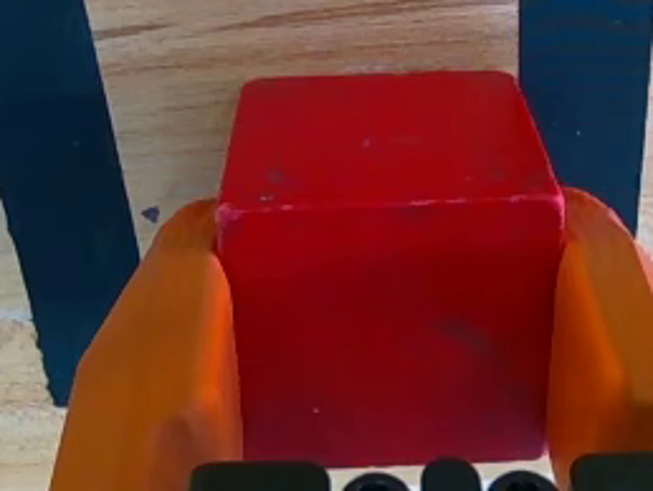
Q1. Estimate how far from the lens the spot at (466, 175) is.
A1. 0.117m

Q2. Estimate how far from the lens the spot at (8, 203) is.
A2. 0.157m

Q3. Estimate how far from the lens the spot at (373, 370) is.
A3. 0.124m

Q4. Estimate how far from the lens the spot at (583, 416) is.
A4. 0.112m

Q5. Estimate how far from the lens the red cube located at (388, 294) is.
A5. 0.119m

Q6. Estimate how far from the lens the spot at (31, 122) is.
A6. 0.150m

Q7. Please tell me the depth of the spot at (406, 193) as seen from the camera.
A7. 0.114m

